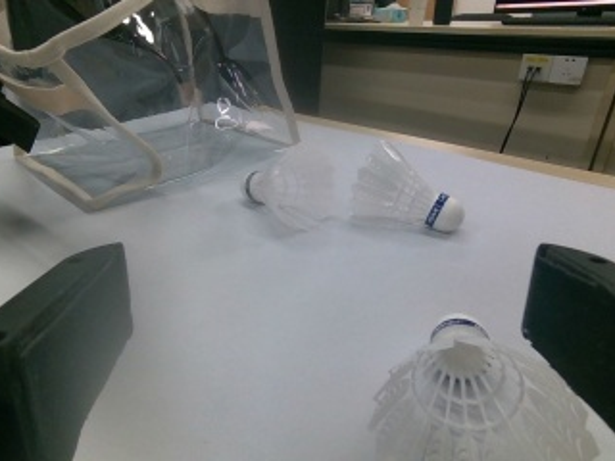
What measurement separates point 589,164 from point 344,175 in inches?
49.93

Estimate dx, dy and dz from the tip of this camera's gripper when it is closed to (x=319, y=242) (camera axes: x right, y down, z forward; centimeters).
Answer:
(0.5, 0.2, 18.4)

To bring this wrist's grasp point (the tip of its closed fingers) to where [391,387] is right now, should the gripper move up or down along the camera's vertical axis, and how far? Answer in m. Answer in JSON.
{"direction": "down", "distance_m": 0.061}

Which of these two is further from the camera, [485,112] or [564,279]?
[485,112]

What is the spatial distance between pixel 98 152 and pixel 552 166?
0.523m

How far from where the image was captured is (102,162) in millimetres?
435

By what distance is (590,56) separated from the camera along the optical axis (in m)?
1.225

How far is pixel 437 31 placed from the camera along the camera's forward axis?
142.2cm

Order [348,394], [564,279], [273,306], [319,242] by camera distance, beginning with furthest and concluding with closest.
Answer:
[319,242]
[273,306]
[348,394]
[564,279]

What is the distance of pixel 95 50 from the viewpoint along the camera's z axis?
27.4 centimetres

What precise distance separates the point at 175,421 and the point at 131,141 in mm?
234

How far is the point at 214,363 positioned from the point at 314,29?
4.125 ft

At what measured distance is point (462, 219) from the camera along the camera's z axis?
0.305 metres

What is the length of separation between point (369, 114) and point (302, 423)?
1.659m

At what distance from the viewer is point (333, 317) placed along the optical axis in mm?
226

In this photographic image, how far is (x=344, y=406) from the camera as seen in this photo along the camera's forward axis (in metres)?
0.176

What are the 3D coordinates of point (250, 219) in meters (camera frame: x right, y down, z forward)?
(-0.045, -0.008, 0.328)

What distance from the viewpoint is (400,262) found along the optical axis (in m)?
0.275

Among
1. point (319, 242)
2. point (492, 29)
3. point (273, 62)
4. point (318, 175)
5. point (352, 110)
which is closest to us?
point (319, 242)

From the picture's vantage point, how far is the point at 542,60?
1284mm

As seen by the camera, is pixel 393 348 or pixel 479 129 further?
pixel 479 129

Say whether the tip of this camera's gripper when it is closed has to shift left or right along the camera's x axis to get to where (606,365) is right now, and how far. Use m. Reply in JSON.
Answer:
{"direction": "right", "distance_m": 0.050}

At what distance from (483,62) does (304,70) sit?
60.1cm

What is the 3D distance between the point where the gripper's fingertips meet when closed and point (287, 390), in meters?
0.096

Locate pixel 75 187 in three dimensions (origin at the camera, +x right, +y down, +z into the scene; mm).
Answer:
(-208, -39, 363)

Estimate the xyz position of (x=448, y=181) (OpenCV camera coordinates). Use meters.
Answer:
(0.132, -0.046, 0.399)

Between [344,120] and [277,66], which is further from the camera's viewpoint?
[344,120]
